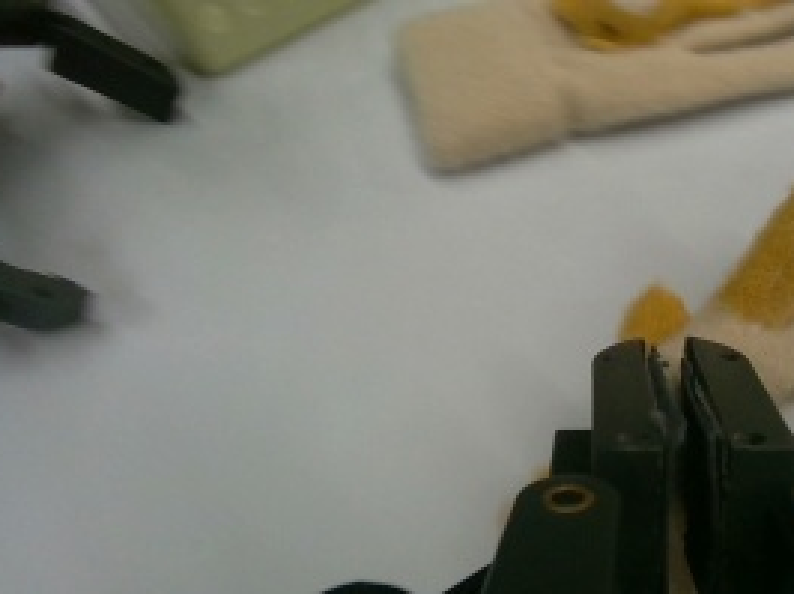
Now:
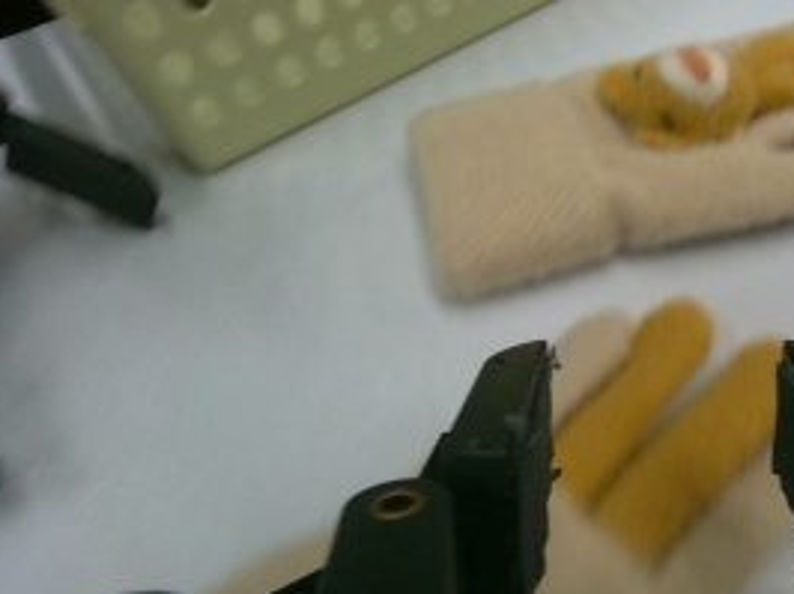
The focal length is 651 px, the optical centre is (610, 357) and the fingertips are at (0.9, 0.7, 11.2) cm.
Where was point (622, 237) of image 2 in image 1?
[573, 121]
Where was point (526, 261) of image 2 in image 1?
[498, 140]
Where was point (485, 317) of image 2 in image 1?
[467, 187]
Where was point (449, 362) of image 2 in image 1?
[443, 226]
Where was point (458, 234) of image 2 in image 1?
[440, 119]
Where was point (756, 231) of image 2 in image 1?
[679, 117]
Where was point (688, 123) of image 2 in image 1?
[623, 30]
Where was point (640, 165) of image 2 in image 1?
[586, 64]
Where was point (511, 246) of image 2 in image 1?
[485, 128]
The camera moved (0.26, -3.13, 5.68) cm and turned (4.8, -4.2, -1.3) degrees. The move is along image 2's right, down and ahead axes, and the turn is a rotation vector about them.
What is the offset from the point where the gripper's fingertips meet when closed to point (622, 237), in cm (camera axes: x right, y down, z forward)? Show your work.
In image 1: (573, 121)
Lens distortion: small
With the camera's turn undone = (573, 121) rotated by (-4.8, 4.2, 1.3) degrees = (626, 181)
Shift in y = 181 - 237 = -56 px
Pixels from centre = 181 - 357 = -176 px
Depth = (focal length · move down - pixels from centre · move ahead) / shift = (651 · (-3.13) - (-176) · 5.68) / (-56) = (-2037.63 - (-999.68)) / (-56) = -1037.95 / (-56) = 18.5 cm
Right of the camera = (x - centre x) · depth / focal length = (622 - 610) · 18.5 / 651 = 0.3 cm
Down from the camera = (y - centre y) · depth / focal length = (237 - 357) · 18.5 / 651 = -3.4 cm
Offset = (right, down, depth) - fingertips = (0.3, -3.4, 18.5) - (0.9, 0.7, 11.2) = (-0.6, -4.1, 7.3) cm
Between the fingers? no
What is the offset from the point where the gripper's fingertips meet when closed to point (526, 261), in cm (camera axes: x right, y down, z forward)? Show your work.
In image 1: (498, 140)
Lens distortion: small
With the camera's turn undone = (498, 140) rotated by (-4.8, 4.2, 1.3) degrees = (553, 199)
Shift in y = 199 - 261 = -62 px
Pixels from centre = 199 - 357 = -158 px
Depth = (focal length · move down - pixels from centre · move ahead) / shift = (651 · (-3.13) - (-158) · 5.68) / (-62) = (-2037.63 - (-897.44)) / (-62) = -1140.19 / (-62) = 18.4 cm
Right of the camera = (x - centre x) · depth / focal length = (526 - 610) · 18.4 / 651 = -2.4 cm
Down from the camera = (y - centre y) · depth / focal length = (261 - 357) · 18.4 / 651 = -2.7 cm
Offset = (right, down, depth) - fingertips = (-2.4, -2.7, 18.4) - (0.9, 0.7, 11.2) = (-3.3, -3.4, 7.2) cm
Between the fingers? no
